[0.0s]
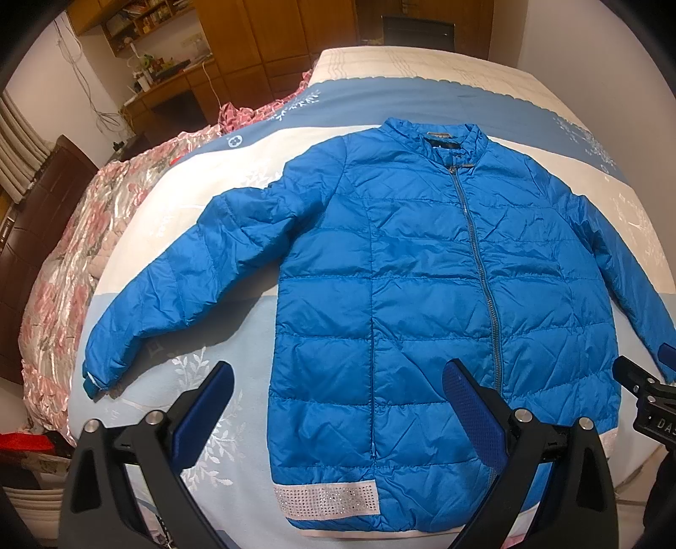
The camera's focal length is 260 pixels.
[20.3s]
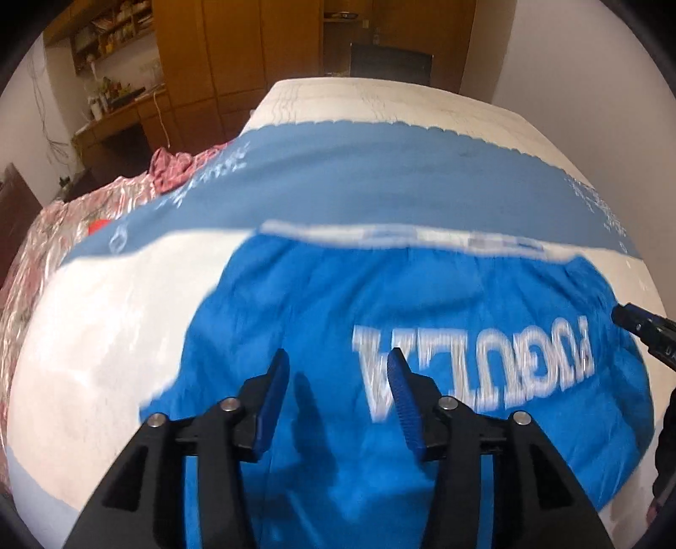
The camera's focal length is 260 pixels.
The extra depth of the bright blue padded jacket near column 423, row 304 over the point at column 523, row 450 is 12 cm.
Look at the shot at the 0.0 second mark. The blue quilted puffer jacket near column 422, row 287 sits 26 cm from the camera.
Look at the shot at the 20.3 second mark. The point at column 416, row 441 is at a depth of 7 cm.
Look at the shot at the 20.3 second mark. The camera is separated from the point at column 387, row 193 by 29 cm.
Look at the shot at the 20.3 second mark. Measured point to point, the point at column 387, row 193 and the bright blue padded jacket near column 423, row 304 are 17 cm apart.
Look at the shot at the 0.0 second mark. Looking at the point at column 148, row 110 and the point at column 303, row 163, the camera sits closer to the point at column 303, row 163.
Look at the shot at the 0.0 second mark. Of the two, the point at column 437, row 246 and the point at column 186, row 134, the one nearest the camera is the point at column 437, row 246.
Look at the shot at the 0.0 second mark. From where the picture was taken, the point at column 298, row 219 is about 29 cm away.
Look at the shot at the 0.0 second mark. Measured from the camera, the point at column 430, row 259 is 27 cm away.
